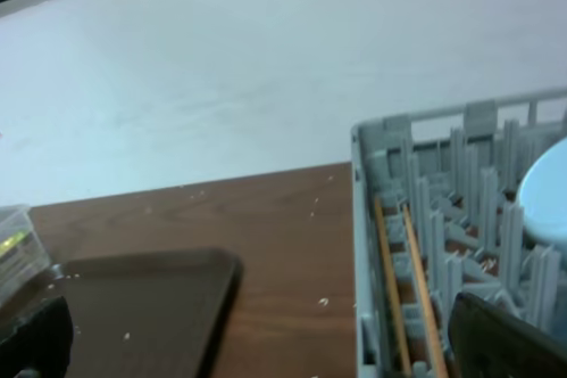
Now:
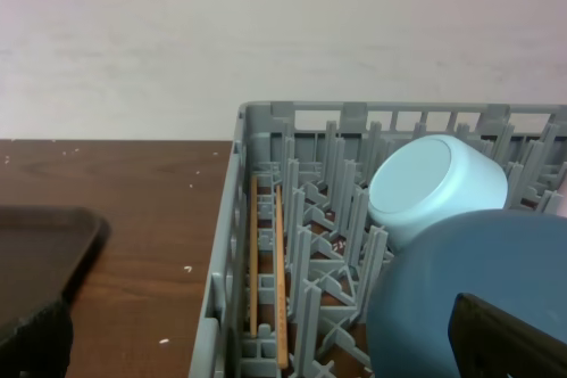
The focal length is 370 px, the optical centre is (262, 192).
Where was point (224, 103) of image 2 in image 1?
[332, 126]
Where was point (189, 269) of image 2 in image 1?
[325, 302]
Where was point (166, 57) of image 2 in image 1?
[271, 94]
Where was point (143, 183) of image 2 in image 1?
[266, 218]
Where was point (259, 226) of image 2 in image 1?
[392, 251]
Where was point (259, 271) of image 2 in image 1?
[401, 301]
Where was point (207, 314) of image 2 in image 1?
[364, 361]
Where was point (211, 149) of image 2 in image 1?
[326, 174]
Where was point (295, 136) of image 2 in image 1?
[416, 149]
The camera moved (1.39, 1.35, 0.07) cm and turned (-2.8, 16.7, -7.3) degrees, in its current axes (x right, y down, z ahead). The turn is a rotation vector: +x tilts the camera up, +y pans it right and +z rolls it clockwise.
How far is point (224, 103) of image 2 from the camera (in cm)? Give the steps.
Same point in image 1: (332, 126)
Lens distortion: small
Corrected for the turn = (332, 126) rotated by (2.8, -16.7, 7.3) degrees = (233, 111)
Parallax in x = 233 - 224 = 9 px, too small to triangulate
Estimated depth ≈ 57.0 cm
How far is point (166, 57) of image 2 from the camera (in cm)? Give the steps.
Same point in image 1: (271, 94)
Lens distortion: small
Corrected for the turn = (271, 94) rotated by (2.8, -16.7, 7.3) degrees = (175, 66)
Parallax in x = 175 - 166 = 9 px, too small to triangulate
Estimated depth ≈ 53.6 cm
